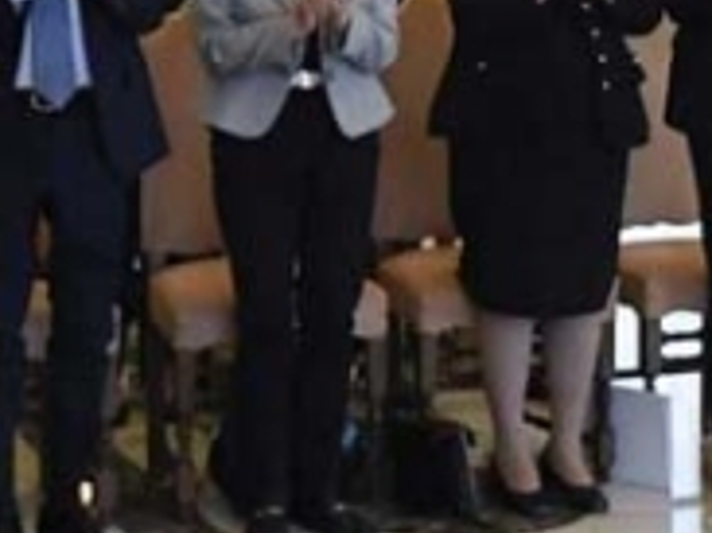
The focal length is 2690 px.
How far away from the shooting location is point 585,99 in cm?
630

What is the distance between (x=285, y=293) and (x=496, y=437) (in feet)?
2.55

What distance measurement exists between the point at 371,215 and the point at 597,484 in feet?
3.31

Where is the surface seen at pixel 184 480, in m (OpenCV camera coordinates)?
(-0.41, 0.52, 6.46)

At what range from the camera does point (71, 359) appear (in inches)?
233

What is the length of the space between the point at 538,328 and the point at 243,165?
1318mm

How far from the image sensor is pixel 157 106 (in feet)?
20.4

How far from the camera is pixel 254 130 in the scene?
19.7 ft

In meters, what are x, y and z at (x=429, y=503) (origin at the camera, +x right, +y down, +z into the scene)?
(0.18, 0.58, 6.55)

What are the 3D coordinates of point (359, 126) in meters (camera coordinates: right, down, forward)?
(0.01, -0.31, 6.02)

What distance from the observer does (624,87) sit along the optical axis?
6.33 meters

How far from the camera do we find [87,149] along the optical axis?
5.81 m

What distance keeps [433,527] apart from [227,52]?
4.19 feet

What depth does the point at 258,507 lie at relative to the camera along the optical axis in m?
6.22

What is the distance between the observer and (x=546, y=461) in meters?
6.69

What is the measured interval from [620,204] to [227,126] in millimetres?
1023

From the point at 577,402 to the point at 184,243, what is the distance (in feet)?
3.41

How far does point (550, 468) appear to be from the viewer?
667cm
